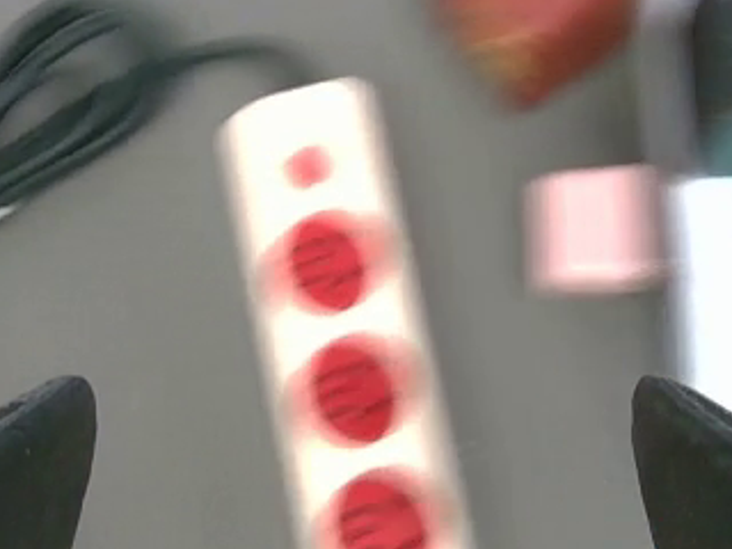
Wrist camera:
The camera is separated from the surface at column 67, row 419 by 13.6 centimetres.
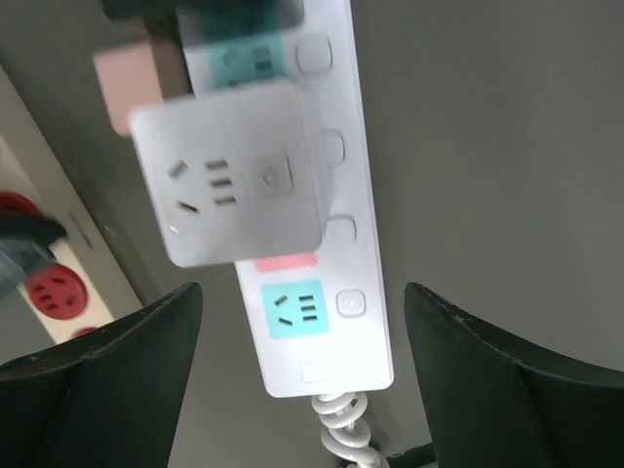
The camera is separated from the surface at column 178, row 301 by 12.0 centimetres.
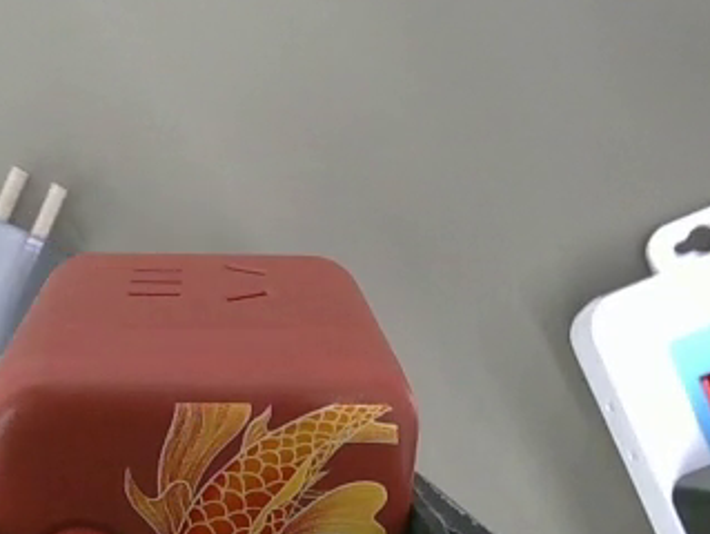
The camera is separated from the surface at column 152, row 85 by 25.2 centimetres.
